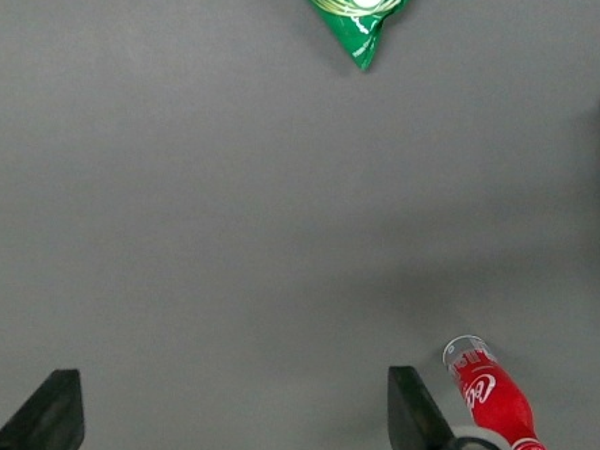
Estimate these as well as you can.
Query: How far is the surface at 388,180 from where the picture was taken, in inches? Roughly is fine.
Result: ~22 in
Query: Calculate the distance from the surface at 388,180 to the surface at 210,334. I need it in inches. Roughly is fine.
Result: ~10 in
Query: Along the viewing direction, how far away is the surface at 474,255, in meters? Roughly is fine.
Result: ~0.59 m
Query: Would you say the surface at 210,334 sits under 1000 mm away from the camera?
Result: yes
